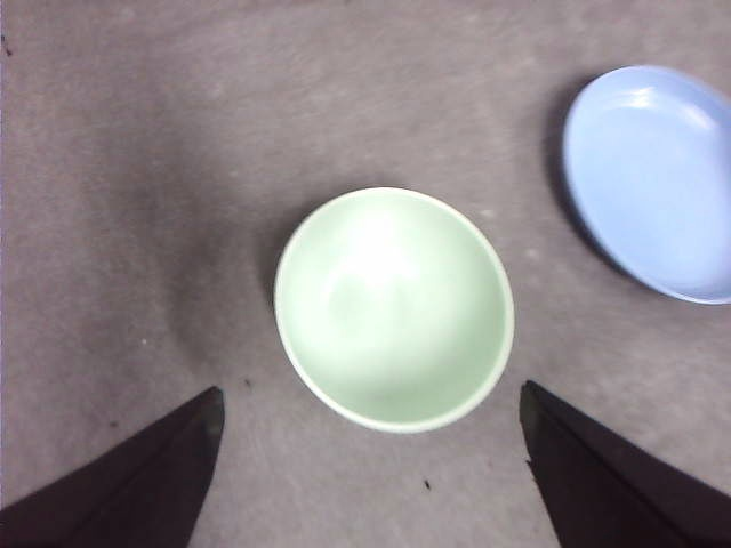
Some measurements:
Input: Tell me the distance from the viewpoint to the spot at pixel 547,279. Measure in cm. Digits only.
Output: 37.9
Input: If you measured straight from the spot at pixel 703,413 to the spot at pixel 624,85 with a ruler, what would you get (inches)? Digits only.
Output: 10.4
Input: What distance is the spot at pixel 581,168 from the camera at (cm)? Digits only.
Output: 40.6
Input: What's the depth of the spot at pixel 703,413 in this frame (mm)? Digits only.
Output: 379
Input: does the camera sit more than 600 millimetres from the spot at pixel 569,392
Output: no
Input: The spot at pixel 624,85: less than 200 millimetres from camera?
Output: no
